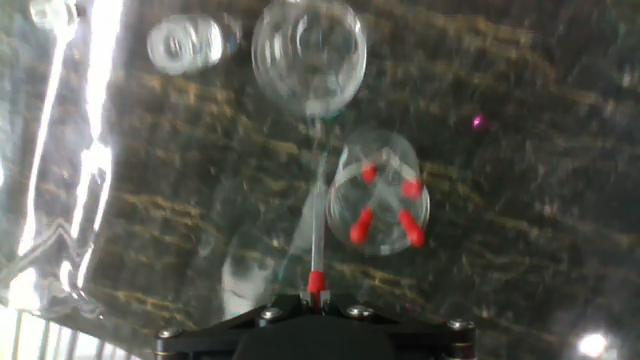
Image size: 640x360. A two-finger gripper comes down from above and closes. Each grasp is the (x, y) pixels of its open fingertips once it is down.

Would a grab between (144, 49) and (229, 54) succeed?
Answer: Yes

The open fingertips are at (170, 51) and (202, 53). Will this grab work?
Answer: No

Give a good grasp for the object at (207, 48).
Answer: [[173, 9], [200, 78]]

